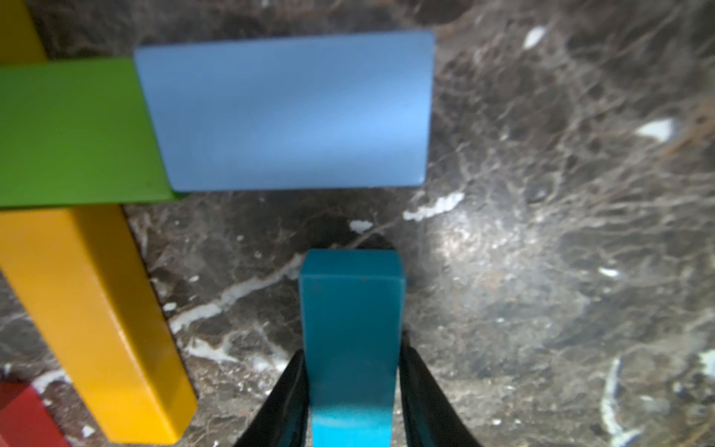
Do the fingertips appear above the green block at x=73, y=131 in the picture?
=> No.
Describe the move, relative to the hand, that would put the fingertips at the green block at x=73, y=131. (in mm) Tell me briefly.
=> 63 millimeters left, 79 millimeters up and 4 millimeters back.
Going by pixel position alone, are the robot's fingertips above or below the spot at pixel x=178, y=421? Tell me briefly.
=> The robot's fingertips appear above the spot at pixel x=178, y=421 in the frame.
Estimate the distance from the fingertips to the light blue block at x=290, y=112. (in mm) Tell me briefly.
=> Approximately 84 millimeters.
